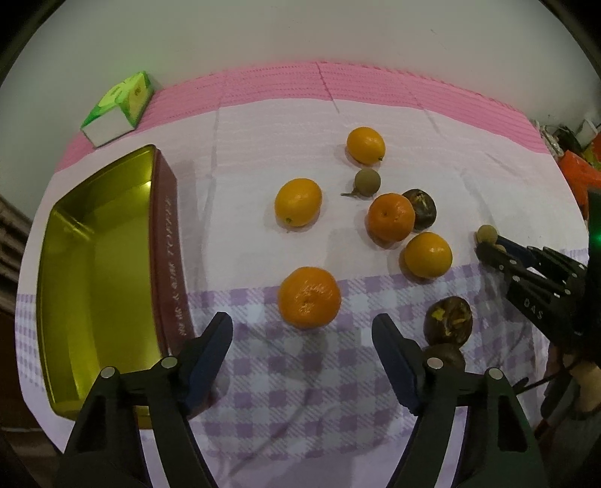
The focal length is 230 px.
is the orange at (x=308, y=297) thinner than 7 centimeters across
Yes.
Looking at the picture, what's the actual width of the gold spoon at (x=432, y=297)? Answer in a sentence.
There isn't a gold spoon in this view.
